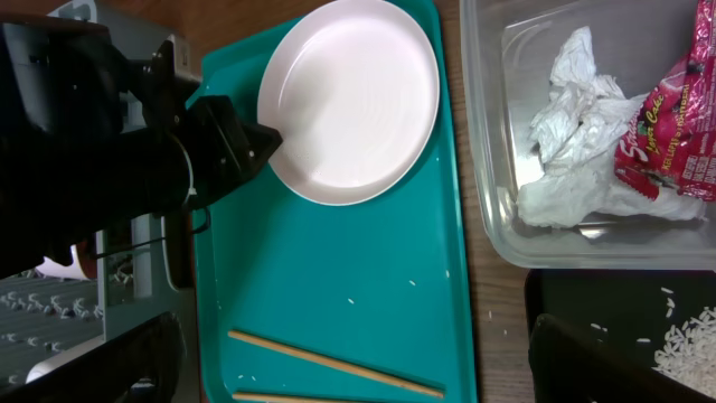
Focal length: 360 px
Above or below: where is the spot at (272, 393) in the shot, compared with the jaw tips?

below

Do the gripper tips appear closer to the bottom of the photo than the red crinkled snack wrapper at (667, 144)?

yes

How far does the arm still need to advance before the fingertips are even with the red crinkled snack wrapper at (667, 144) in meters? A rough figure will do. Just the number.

0.12

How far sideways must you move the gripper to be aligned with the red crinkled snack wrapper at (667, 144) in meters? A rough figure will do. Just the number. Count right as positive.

+0.17

